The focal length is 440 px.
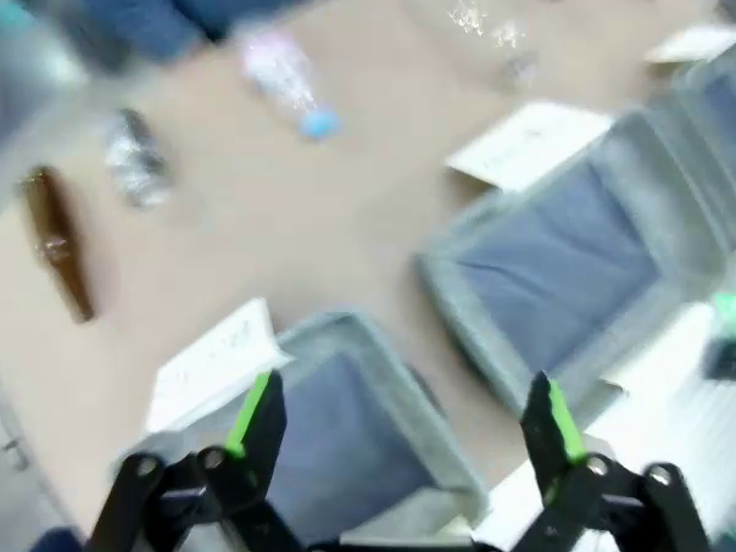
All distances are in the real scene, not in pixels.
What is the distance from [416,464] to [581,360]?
0.202 metres

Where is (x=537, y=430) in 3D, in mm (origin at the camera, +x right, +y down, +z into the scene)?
(51, 46, 121)

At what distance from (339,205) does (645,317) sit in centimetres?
35.7

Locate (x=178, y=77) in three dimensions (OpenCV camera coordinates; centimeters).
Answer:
(-23.0, -24.1, 46.5)

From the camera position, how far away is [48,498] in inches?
15.17

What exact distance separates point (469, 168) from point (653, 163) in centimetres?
21.0

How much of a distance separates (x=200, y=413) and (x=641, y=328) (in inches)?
17.72

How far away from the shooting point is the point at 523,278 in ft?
1.425

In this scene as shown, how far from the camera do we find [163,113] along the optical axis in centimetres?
45.8

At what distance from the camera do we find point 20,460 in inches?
15.37

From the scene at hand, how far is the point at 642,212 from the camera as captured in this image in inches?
17.10

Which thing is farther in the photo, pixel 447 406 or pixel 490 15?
pixel 490 15

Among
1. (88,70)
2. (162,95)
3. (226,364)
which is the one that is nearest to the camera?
(226,364)

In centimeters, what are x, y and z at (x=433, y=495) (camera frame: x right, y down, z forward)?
(6.3, 21.3, 39.2)

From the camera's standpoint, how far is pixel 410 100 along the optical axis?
1.518 ft

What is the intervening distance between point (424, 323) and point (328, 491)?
0.196 meters

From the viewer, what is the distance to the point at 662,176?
39.0cm

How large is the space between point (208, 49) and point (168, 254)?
0.259 metres

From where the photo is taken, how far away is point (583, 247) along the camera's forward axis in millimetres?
441

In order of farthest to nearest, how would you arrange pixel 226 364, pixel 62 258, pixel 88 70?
pixel 88 70, pixel 62 258, pixel 226 364

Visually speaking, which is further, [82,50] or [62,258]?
[82,50]

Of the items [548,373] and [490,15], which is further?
[490,15]

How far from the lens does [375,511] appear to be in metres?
0.404
